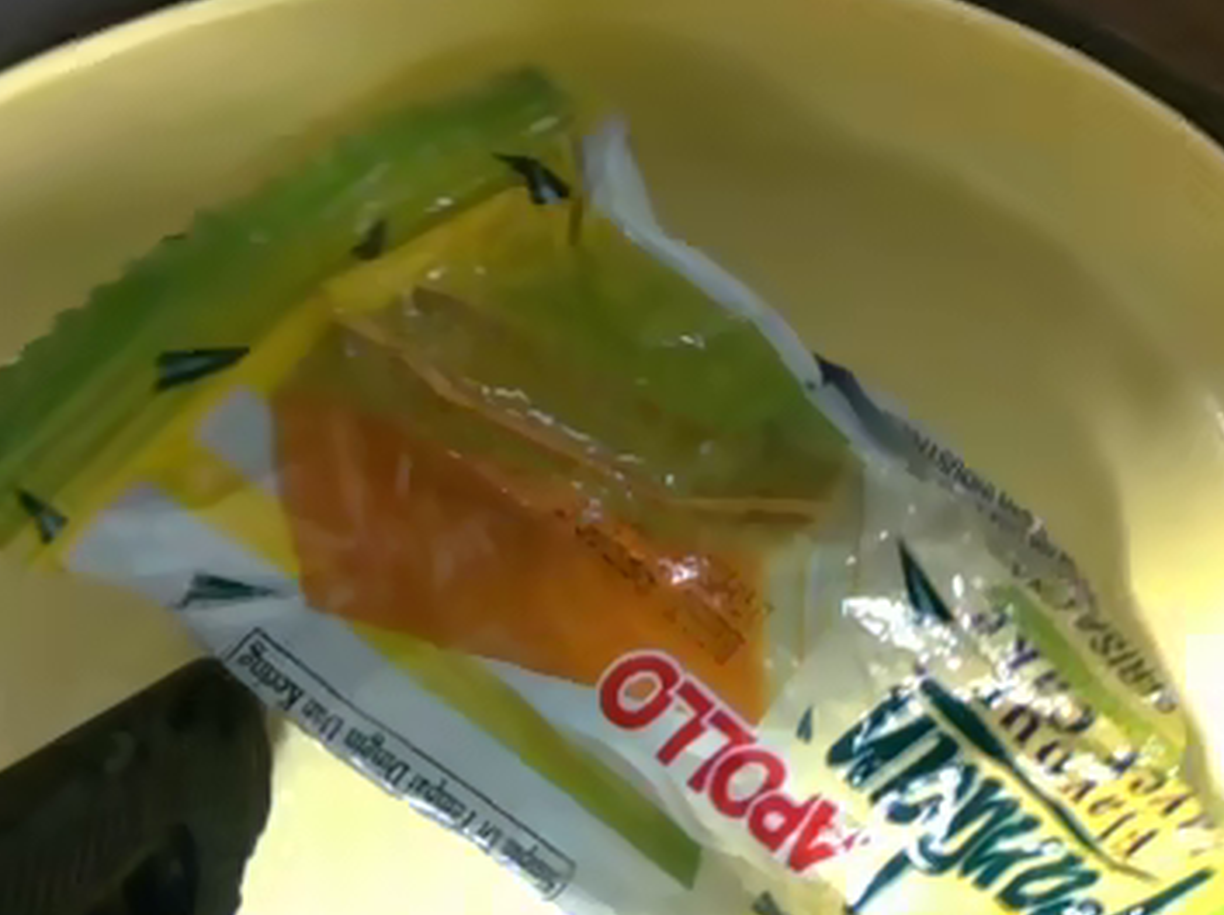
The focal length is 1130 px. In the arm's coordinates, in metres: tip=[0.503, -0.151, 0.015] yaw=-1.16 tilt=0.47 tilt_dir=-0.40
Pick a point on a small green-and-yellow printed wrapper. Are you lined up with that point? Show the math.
Small green-and-yellow printed wrapper: at (570, 525)
Spot straight below the gripper: (729, 701)
Offset right in the picture: about -0.013 m
Offset up in the picture: about 0.018 m
Picture right, in the arm's axes = (cos(yaw), sin(yaw)) = (cos(-1.16), sin(-1.16)) = (0.399, -0.917)
Picture up, in the arm's axes = (-sin(yaw), cos(yaw)) = (0.917, 0.399)
Move = offset right * picture right + offset up * picture up = -0.013 * (0.399, -0.917) + 0.018 * (0.917, 0.399) = (0.011, 0.019) m
New position = tip + move = (0.503, -0.151) + (0.011, 0.019) = (0.514, -0.132) m
Length of the move = sqrt(0.011^2 + 0.019^2) = 0.022 m
Lined up (within 0.02 m)? 0.022 >= 0.02, so no
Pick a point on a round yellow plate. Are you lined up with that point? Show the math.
Round yellow plate: at (1156, 317)
Spot straight below the gripper: (729, 701)
Offset right in the picture: about 0.044 m
Offset up in the picture: about 0.032 m
Picture right, in the arm's axes = (cos(yaw), sin(yaw)) = (cos(-1.16), sin(-1.16)) = (0.399, -0.917)
Picture up, in the arm's axes = (-sin(yaw), cos(yaw)) = (0.917, 0.399)
Move = offset right * picture right + offset up * picture up = 0.044 * (0.399, -0.917) + 0.032 * (0.917, 0.399) = (0.047, -0.028) m
New position = tip + move = (0.503, -0.151) + (0.047, -0.028) = (0.550, -0.179) m
Length of the move = sqrt(0.047^2 + (-0.028)^2) = 0.055 m
Lined up (within 0.02 m)? 0.055 >= 0.02, so no
